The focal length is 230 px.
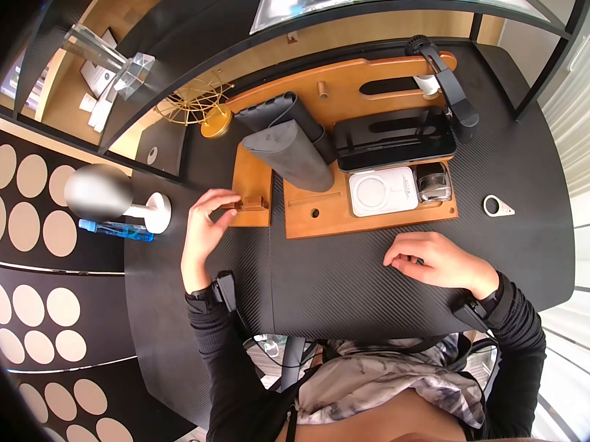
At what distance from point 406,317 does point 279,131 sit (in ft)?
1.208

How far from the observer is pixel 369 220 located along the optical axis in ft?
1.034

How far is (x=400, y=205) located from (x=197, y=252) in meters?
0.311

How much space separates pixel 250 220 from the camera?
0.406 metres

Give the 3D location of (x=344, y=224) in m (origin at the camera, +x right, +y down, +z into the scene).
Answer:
(0.072, 0.006, 0.328)

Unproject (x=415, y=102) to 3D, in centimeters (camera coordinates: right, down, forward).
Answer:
(15.1, -15.4, 23.1)

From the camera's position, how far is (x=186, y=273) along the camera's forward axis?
33.0 centimetres

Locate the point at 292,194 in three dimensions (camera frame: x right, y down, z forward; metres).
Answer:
(-0.005, -0.042, 0.367)

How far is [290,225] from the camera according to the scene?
36.3 cm

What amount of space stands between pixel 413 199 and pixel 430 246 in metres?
0.084

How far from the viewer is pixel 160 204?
1.641 feet

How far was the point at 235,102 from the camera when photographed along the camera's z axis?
22.4 centimetres

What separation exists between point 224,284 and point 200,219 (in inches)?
4.46

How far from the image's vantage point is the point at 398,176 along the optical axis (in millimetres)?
296

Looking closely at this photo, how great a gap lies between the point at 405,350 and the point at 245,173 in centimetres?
46.9

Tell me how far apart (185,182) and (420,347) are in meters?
0.654

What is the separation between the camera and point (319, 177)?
294 mm

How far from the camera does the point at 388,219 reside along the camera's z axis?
304mm
